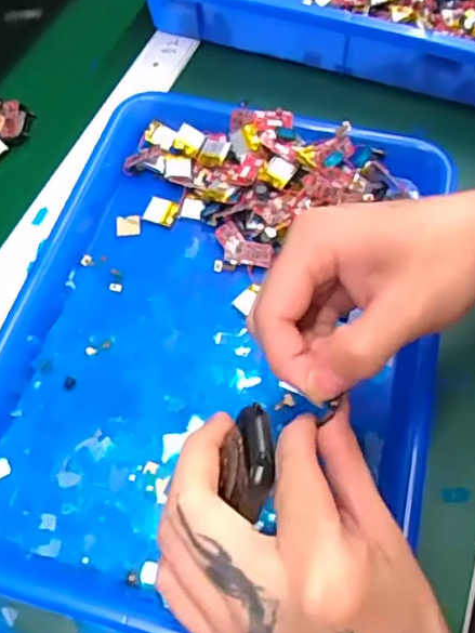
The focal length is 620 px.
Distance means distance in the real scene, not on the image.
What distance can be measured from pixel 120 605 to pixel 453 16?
1.557 ft

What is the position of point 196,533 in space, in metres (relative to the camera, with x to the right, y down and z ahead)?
(-0.014, 0.071, 0.214)

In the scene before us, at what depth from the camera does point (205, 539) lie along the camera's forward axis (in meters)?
0.21

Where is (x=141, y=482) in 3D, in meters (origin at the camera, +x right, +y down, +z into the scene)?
(-0.052, 0.089, 0.351)

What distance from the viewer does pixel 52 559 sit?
0.34m

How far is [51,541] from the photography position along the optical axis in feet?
1.12

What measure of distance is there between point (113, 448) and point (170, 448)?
1.29 inches

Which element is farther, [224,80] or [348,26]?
[224,80]

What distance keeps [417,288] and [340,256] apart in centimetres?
3.3

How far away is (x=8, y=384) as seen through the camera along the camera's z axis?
1.212ft

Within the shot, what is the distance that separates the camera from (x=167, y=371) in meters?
0.38

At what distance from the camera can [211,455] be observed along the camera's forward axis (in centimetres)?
23.6

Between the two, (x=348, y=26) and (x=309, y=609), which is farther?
(x=348, y=26)

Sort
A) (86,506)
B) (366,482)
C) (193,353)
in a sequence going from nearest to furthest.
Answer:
(366,482) → (86,506) → (193,353)

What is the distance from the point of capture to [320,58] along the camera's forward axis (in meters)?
0.47

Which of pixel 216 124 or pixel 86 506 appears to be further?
pixel 216 124

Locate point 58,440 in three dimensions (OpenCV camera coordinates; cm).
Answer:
(-10.1, 6.9, 36.4)

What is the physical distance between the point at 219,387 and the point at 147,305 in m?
0.07

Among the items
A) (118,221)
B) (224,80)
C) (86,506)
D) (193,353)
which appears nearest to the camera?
(86,506)

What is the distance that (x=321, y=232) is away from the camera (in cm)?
25.7

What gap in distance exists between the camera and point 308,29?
44.7 cm

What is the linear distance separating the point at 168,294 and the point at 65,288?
0.220 ft

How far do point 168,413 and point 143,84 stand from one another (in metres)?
0.29
